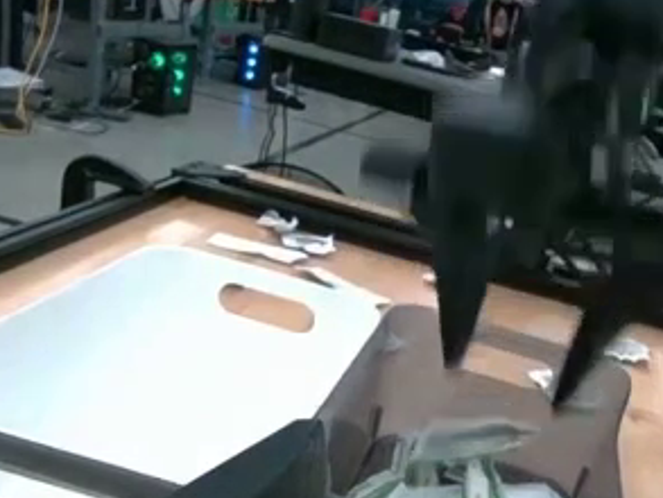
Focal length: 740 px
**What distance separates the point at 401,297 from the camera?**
Estimated at 0.647 m.

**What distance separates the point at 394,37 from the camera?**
Estimated at 1.157 m.

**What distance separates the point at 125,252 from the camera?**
Estimated at 0.619 m.

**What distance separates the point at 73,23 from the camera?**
Estimated at 4.230 m.

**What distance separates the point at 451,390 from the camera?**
Estimated at 0.419 m.

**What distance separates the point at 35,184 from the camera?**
Estimated at 3.107 m.

